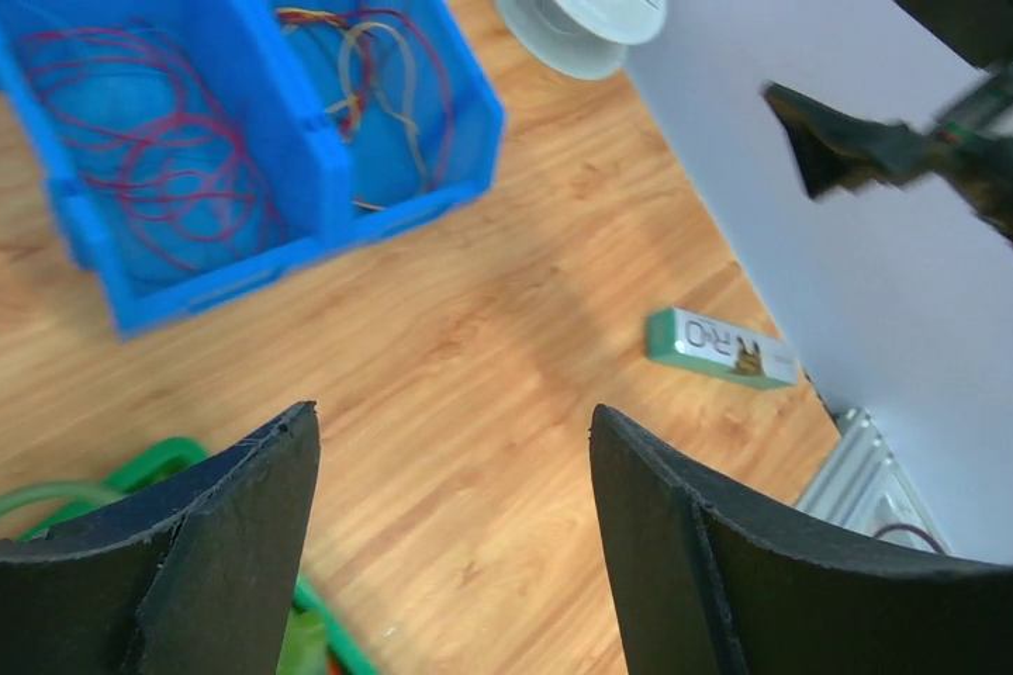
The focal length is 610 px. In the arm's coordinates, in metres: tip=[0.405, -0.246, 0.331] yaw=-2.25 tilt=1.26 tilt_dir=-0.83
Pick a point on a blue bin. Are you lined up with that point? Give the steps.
Blue bin: pixel (268, 83)
Going straight down, the gripper lands at: (256, 504)
Gap right in the picture ≈ -0.040 m
Gap up in the picture ≈ 0.256 m
Picture right, in the arm's axes = (cos(yaw), sin(yaw)) = (cos(-2.25), sin(-2.25)) = (-0.628, -0.778)
Picture up, in the arm's axes = (-sin(yaw), cos(yaw)) = (0.778, -0.628)
Move = gap right × picture right + gap up × picture up = -0.040 × (-0.628, -0.778) + 0.256 × (0.778, -0.628) = (0.224, -0.130) m
New position = tip + move = (0.405, -0.246) + (0.224, -0.130) = (0.629, -0.376) m
Distance to move = √(0.224² + (-0.130)²) = 0.259 m
Lined up (within 0.02 m)? 0.259 ≥ 0.02, so no
